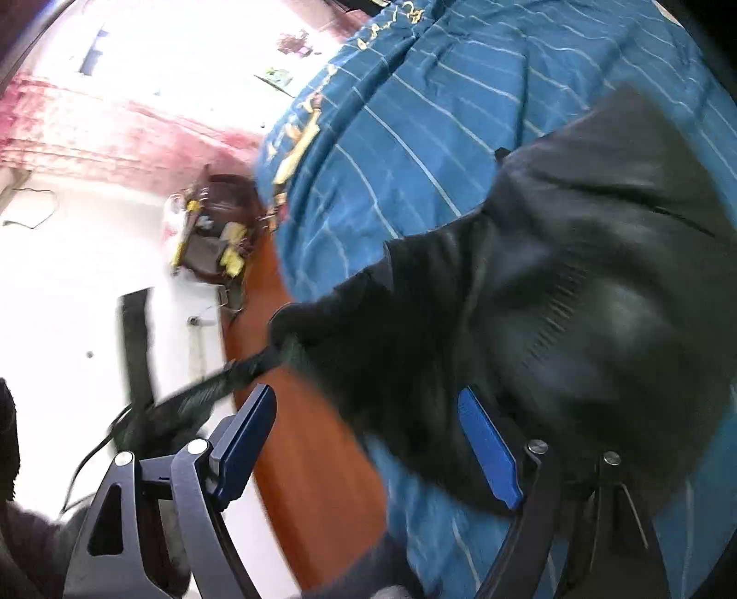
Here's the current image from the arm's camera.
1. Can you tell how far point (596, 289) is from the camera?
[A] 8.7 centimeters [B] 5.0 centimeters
A
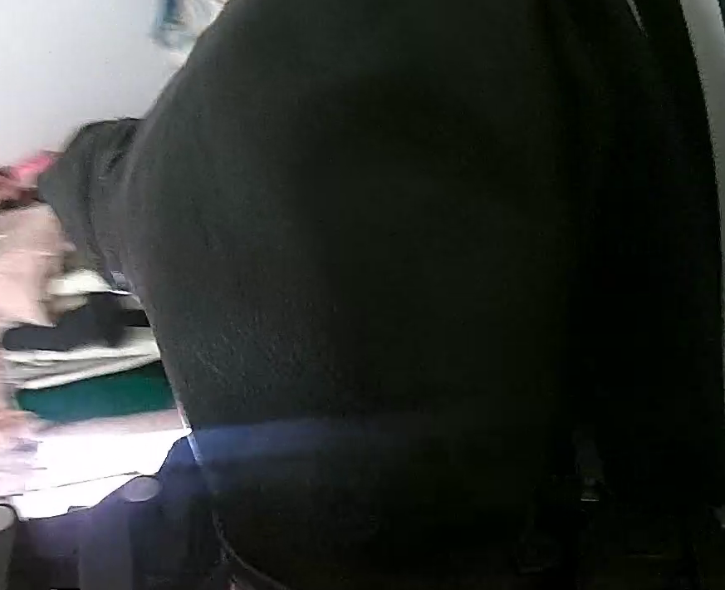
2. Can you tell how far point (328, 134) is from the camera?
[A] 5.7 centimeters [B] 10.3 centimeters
A
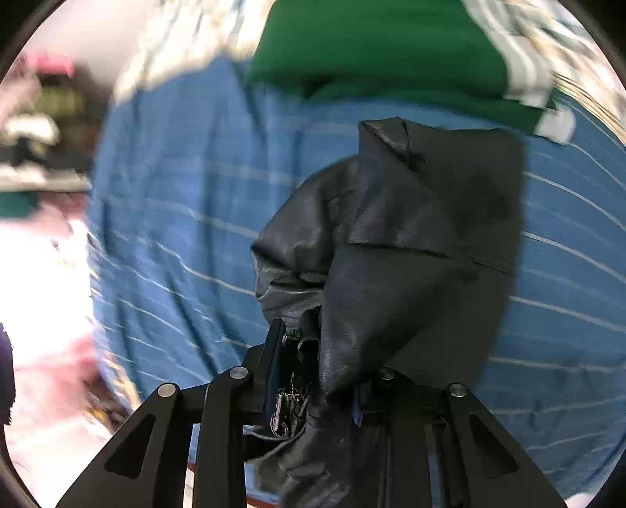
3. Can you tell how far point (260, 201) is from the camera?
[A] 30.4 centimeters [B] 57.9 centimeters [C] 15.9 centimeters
C
